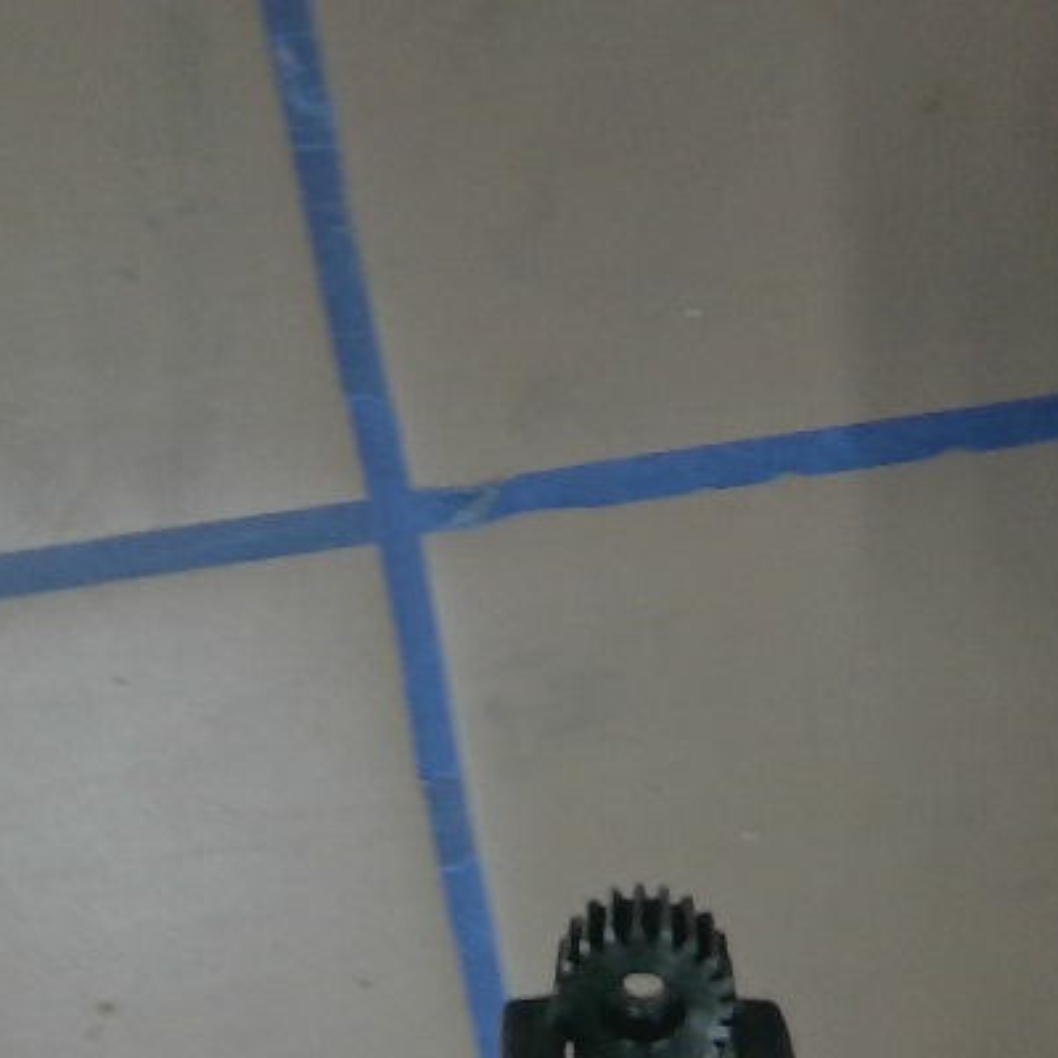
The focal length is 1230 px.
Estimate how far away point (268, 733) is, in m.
0.286
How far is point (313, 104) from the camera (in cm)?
25.0
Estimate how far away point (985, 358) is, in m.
0.263
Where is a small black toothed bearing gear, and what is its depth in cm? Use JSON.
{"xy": [644, 993], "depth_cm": 14.6}
